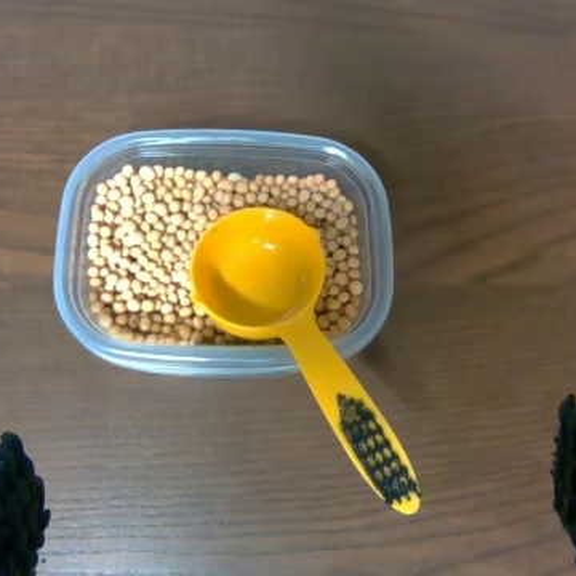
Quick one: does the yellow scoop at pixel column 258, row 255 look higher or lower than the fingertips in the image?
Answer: higher
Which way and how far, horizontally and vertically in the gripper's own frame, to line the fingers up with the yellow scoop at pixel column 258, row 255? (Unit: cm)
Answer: left: 1, then down: 3
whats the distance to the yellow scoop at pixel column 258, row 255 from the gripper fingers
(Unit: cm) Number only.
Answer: 18
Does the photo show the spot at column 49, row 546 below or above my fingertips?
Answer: below
